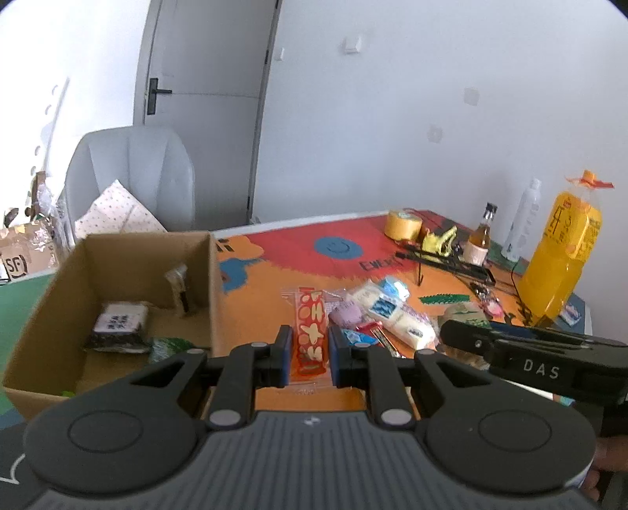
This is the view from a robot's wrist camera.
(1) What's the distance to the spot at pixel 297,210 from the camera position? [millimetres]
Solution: The spot at pixel 297,210 sits about 1664 millimetres away.
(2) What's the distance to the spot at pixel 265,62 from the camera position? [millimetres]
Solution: The spot at pixel 265,62 sits about 1614 millimetres away.
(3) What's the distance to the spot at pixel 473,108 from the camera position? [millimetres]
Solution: The spot at pixel 473,108 sits about 739 millimetres away.
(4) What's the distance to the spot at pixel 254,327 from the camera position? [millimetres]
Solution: The spot at pixel 254,327 sits about 324 millimetres away.
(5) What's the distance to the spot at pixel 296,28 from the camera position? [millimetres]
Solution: The spot at pixel 296,28 sits about 1333 millimetres away.
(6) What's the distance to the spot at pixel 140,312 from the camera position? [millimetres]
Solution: The spot at pixel 140,312 sits about 258 millimetres away.
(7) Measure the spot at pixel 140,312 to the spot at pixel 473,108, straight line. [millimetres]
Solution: Somewhere around 1008 millimetres.
